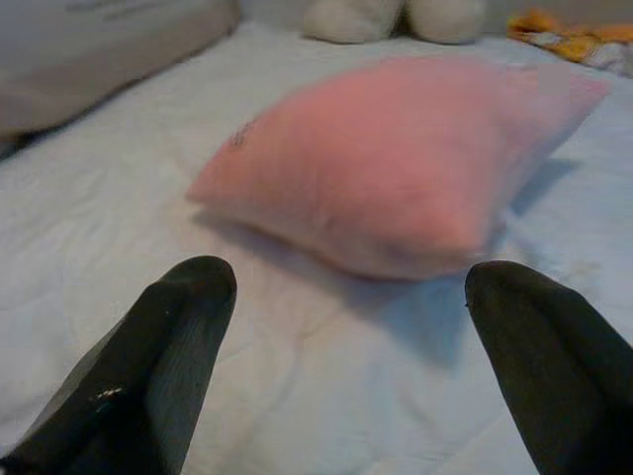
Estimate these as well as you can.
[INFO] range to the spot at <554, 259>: 373 mm
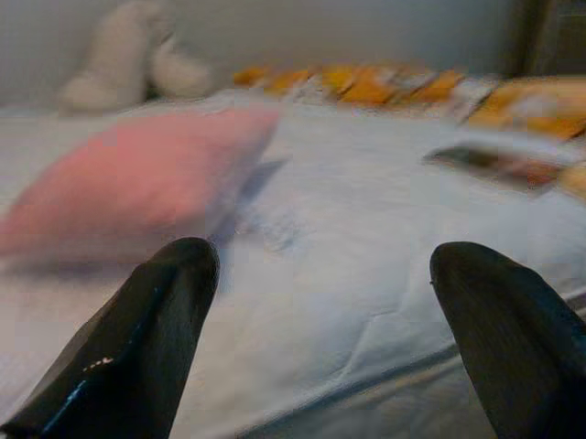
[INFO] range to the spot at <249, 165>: 557 mm
